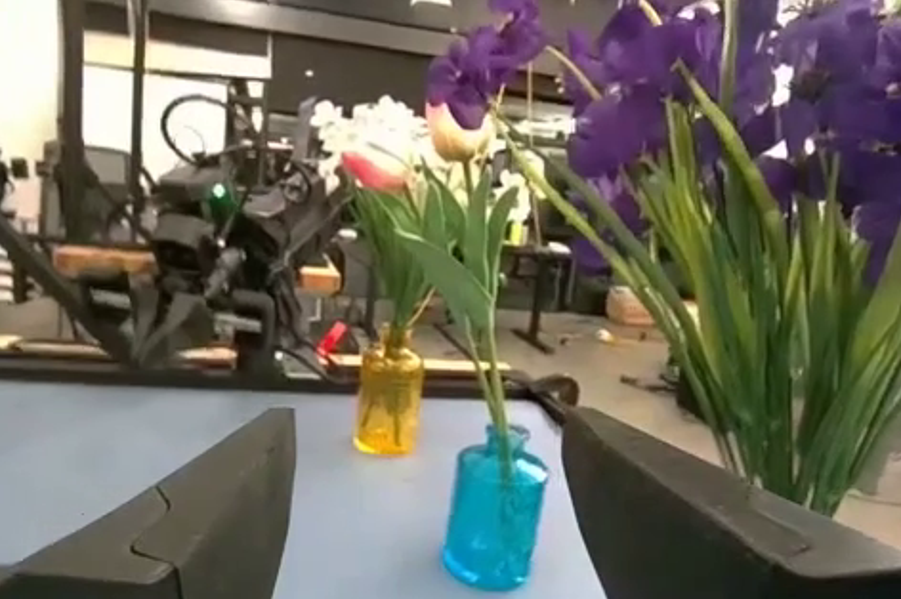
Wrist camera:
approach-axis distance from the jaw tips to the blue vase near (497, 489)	25.5 centimetres
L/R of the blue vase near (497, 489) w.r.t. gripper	right
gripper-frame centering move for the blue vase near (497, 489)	6.2 centimetres to the right, 18.6 centimetres down
